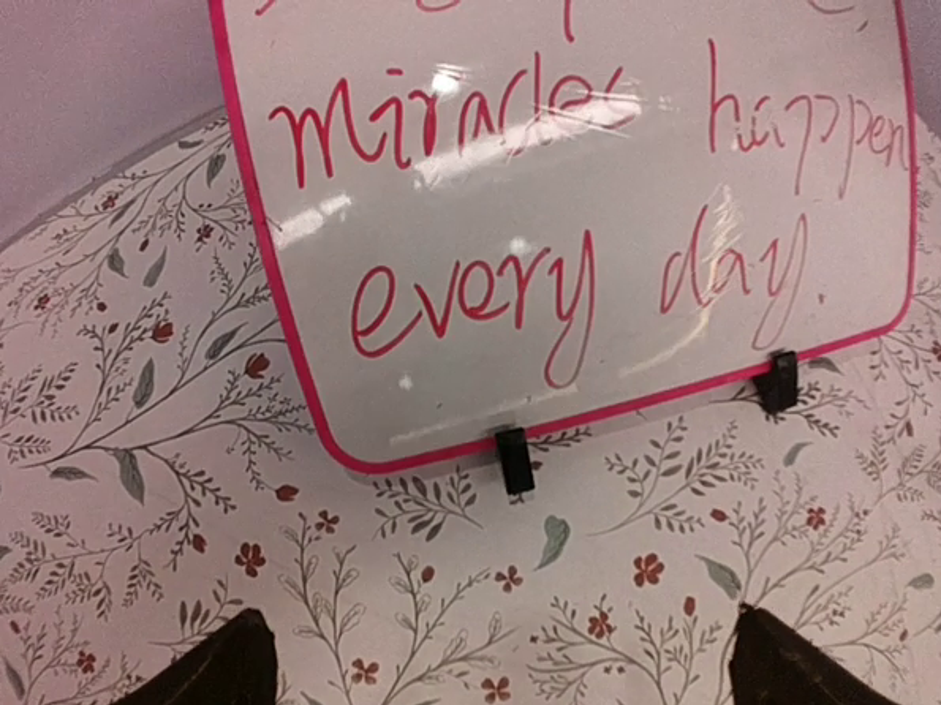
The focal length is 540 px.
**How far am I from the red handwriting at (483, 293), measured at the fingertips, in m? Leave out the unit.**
0.151

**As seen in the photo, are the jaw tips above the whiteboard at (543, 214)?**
no

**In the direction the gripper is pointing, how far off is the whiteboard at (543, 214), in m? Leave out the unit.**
0.156

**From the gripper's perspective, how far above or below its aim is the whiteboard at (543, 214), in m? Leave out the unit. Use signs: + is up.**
0.054

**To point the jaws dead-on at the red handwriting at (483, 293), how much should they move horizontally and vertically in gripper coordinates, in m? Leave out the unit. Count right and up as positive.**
-0.008, 0.022

